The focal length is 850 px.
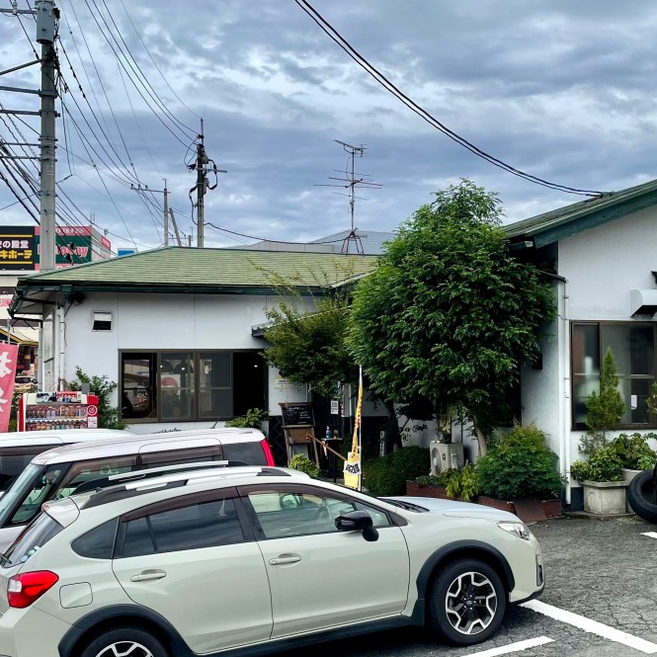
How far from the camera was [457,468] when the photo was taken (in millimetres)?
12383

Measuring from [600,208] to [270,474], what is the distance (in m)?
6.90

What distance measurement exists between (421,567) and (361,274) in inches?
457

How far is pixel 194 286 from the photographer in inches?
630

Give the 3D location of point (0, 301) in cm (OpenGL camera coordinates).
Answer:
(-1033, 83, -2673)

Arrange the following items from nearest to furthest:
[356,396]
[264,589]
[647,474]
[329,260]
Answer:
[264,589] → [647,474] → [356,396] → [329,260]

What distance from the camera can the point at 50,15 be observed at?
2029 centimetres

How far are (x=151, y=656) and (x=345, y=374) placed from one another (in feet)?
32.3

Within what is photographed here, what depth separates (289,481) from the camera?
6.11m

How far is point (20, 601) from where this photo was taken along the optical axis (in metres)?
5.15

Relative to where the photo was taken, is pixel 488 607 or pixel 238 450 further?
pixel 238 450

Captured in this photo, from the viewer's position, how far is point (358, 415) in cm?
1216

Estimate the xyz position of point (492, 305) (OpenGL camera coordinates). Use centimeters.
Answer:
(212, 29, -1109)

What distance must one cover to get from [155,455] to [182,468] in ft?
3.74

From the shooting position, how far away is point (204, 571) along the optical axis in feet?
18.0

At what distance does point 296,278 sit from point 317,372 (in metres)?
2.79

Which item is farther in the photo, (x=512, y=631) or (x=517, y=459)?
(x=517, y=459)

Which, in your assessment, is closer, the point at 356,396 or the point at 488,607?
the point at 488,607

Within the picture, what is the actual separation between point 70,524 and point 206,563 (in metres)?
0.91

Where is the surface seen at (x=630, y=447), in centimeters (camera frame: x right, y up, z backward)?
(402, -158, -1139)

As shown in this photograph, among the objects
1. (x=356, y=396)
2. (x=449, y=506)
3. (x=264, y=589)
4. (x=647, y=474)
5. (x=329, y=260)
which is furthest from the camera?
(x=329, y=260)

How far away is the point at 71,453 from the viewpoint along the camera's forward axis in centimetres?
751

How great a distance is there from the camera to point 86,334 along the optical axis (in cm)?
1571
